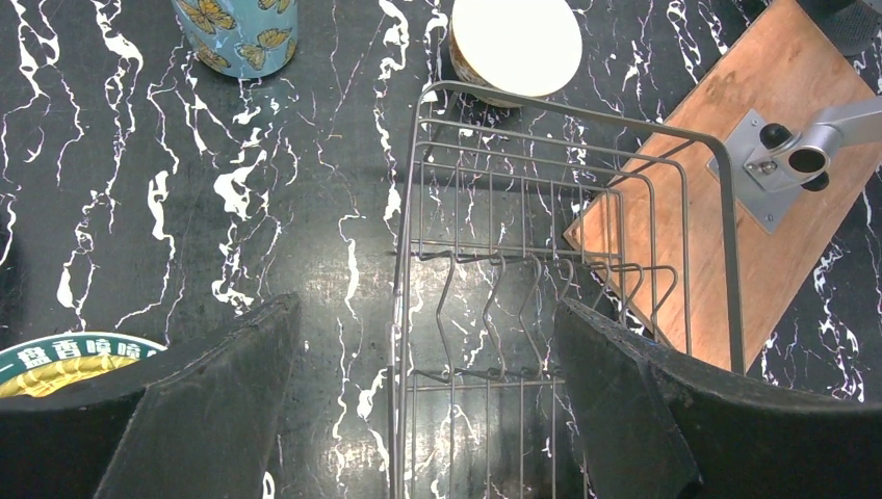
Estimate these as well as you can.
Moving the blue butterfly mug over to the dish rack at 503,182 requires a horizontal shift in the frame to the right.
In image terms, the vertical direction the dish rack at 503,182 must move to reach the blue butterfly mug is up.
